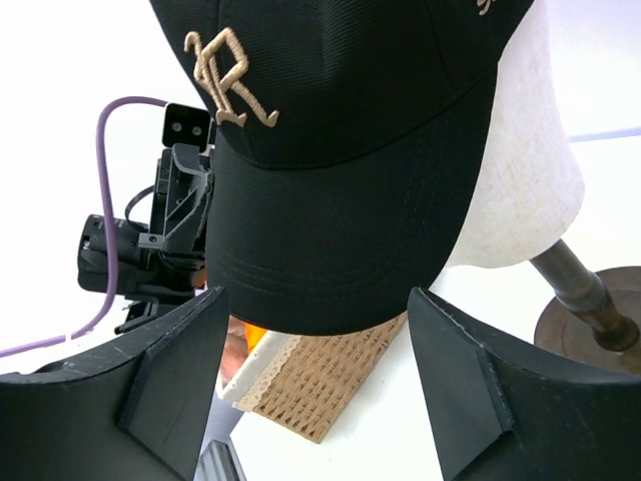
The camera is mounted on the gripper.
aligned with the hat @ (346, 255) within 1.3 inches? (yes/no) Yes.
